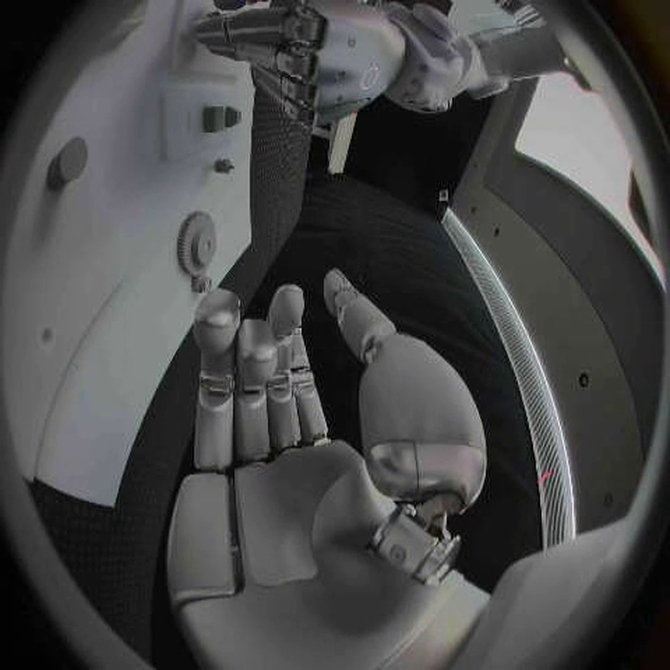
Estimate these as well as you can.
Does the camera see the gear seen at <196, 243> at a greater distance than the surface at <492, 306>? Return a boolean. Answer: False
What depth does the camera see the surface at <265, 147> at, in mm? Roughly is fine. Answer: Its depth is about 268 mm.
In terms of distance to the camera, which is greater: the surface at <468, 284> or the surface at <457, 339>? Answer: The surface at <468, 284> sits farther back.
